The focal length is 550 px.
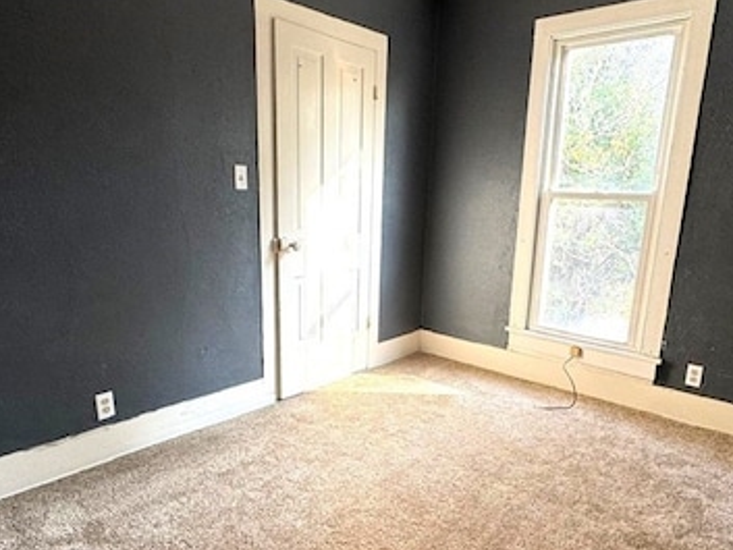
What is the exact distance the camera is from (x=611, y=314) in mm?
3184

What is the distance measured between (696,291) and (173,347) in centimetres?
268

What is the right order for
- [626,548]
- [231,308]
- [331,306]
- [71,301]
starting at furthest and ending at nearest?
[331,306]
[231,308]
[71,301]
[626,548]

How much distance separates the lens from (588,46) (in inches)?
127

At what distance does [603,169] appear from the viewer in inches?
126

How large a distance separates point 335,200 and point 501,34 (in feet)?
4.85

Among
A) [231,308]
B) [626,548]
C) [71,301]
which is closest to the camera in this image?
[626,548]

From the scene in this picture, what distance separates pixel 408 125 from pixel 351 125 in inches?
21.9

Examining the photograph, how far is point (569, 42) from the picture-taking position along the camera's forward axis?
327 centimetres

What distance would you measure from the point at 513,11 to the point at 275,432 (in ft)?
9.32

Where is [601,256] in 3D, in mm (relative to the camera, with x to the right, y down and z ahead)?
(1393, -95, 3218)

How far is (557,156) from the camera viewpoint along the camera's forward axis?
3.38 m

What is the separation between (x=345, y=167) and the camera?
335cm

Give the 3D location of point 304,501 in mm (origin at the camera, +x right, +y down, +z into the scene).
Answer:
(-244, 903, 2089)

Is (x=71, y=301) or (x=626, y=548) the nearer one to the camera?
(x=626, y=548)

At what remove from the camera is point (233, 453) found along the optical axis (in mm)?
2473

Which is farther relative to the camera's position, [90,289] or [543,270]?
[543,270]

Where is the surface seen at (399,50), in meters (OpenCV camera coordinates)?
(0.22, -1.39, 3.61)

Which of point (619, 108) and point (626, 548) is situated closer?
point (626, 548)

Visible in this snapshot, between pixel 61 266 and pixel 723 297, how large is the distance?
3098 mm

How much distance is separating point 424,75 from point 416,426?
236 cm

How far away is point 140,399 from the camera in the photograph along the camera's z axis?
2.51 meters

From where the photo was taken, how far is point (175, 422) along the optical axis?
2642mm
